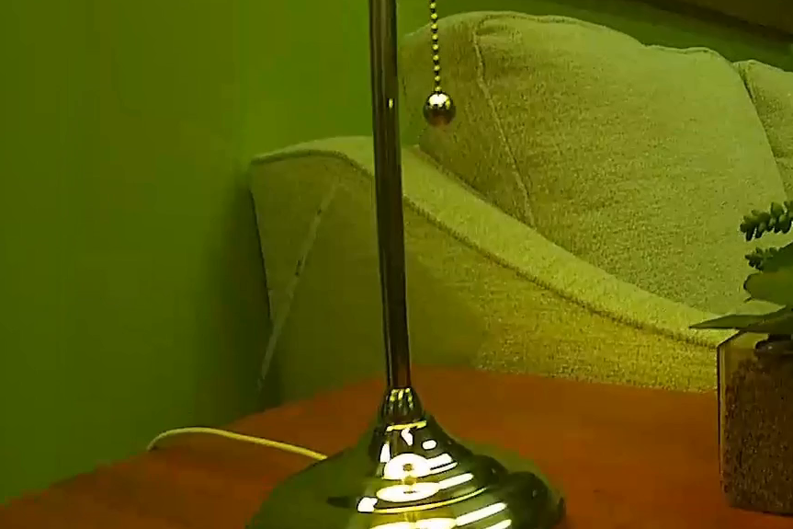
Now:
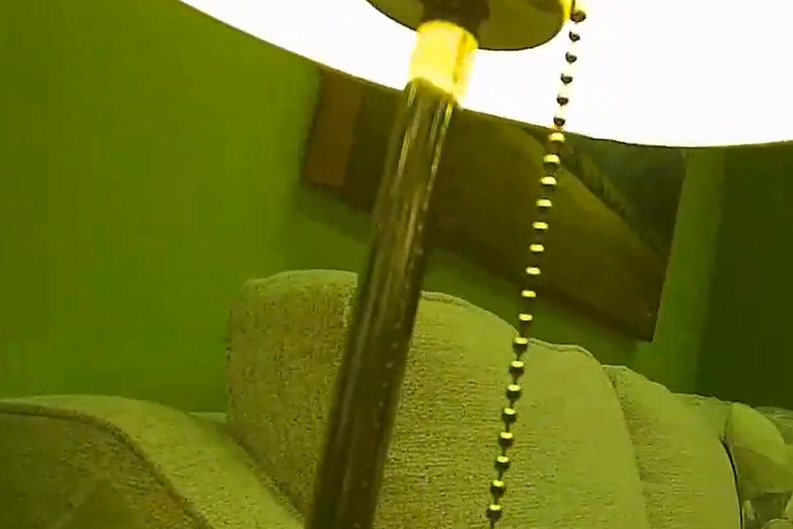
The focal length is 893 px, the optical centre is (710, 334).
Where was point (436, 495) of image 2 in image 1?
[567, 163]
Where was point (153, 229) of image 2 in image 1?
[334, 15]
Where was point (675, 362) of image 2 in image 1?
out of view
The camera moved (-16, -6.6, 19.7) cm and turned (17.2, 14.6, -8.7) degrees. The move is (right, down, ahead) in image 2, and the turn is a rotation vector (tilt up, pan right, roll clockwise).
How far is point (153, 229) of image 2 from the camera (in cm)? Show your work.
In image 1: (334, 15)
Lens distortion: too large to triangulate
Depth by eye ≈ 77.3 cm
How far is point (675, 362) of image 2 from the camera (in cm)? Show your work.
In image 1: out of view, so can't triangulate
Depth by eye ≈ 269.7 cm
